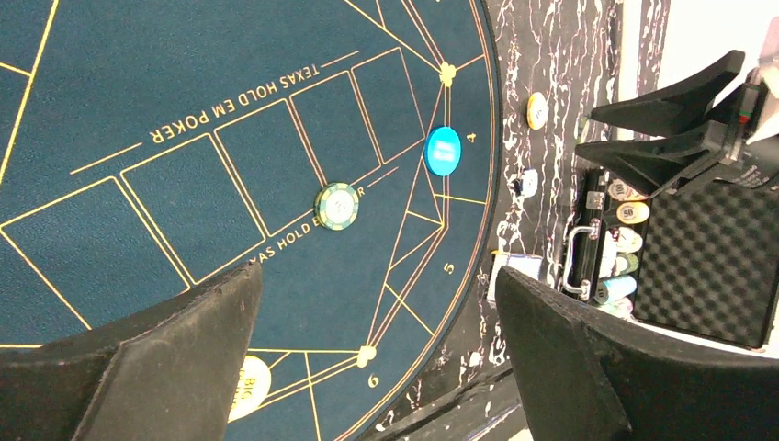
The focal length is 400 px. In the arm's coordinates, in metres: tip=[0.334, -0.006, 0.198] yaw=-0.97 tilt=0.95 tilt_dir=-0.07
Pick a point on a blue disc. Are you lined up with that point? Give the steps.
Blue disc: pixel (442, 146)
Spot straight below the gripper: (216, 213)
Error right in the picture ~ 0.226 m
Error up in the picture ~ 0.048 m
Picture right, in the arm's axes = (cos(yaw), sin(yaw)) = (cos(-0.97), sin(-0.97)) = (0.565, -0.825)
Picture up, in the arm's axes = (-sin(yaw), cos(yaw)) = (0.825, 0.565)
Move = error right * picture right + error up * picture up = 0.226 * (0.565, -0.825) + 0.048 * (0.825, 0.565) = (0.167, -0.159) m
Goal = tip + move = (0.334, -0.006) + (0.167, -0.159) = (0.501, -0.165) m
Length of the move = sqrt(0.167**2 + (-0.159)**2) = 0.231 m
Lined up (within 0.02 m)? 0.231 >= 0.02, so no
